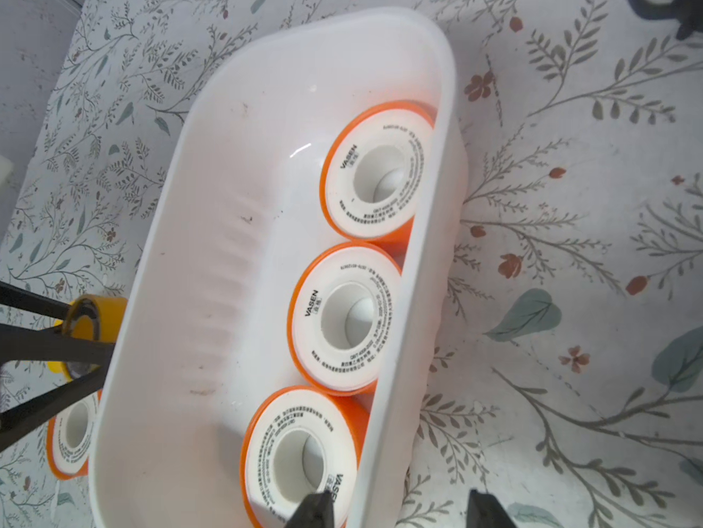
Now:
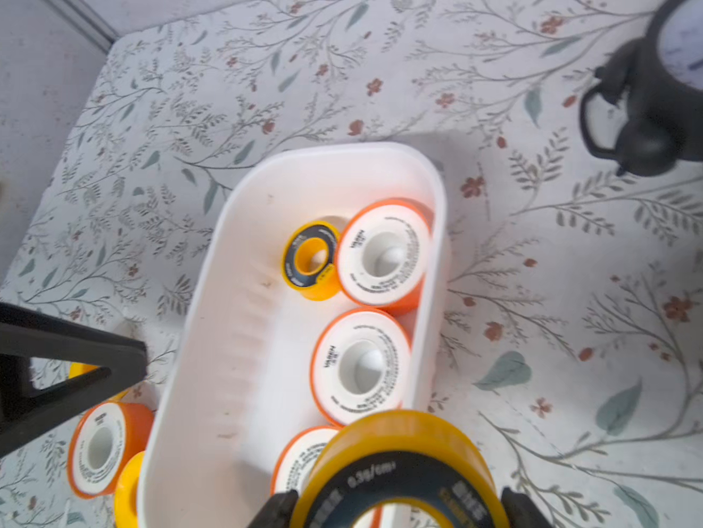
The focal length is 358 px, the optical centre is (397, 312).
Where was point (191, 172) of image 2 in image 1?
[164, 121]
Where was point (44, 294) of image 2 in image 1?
[32, 268]
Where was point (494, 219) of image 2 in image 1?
[508, 123]
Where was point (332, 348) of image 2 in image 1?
[315, 293]
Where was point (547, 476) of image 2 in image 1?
[585, 448]
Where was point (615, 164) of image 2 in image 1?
[675, 25]
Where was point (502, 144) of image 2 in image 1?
[516, 25]
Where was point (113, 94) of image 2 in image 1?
[88, 49]
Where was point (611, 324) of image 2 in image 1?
[673, 242]
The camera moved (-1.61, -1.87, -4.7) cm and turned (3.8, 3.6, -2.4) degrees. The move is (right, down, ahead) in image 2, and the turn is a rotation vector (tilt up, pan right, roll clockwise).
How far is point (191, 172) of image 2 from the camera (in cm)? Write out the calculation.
Same point in image 1: (164, 121)
Lens distortion: small, but non-square pixels can throw off triangulation
Estimated depth ≈ 39.1 cm
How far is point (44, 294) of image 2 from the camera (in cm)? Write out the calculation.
Same point in image 1: (32, 268)
Lens distortion: small
Without the rotation = (32, 268) rotated by (-3.8, -3.6, 2.4) degrees = (-12, 273)
Shift in x = -12 − 44 = -56 px
Pixels from centre = -12 − 397 = -409 px
Depth = (focal length × move right − pixels from centre × move ahead) / shift = (358 × (-1.61) − (-409) × (-4.7)) / (-56) = (-576.38 − 1922.3) / (-56) = -2498.68 / (-56) = 44.6 cm
